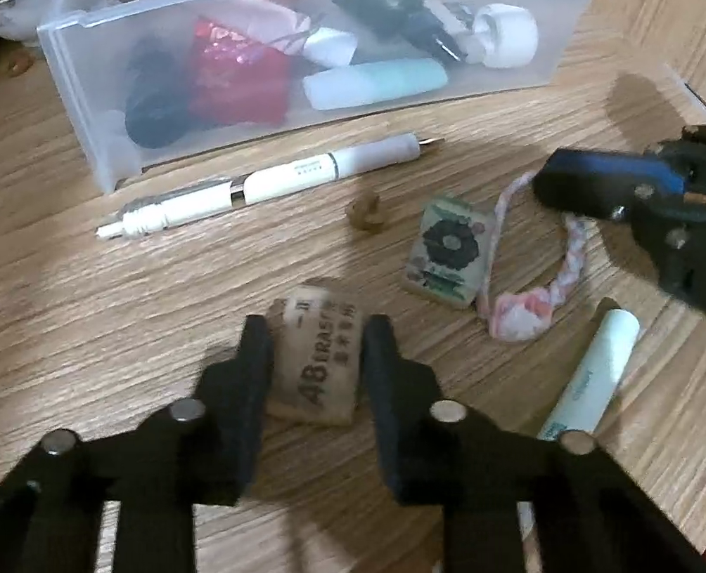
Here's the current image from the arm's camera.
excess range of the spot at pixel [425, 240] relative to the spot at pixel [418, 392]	5 cm.
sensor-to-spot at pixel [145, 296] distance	13 cm.
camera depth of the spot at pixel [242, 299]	14 cm.
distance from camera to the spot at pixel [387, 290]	15 cm.
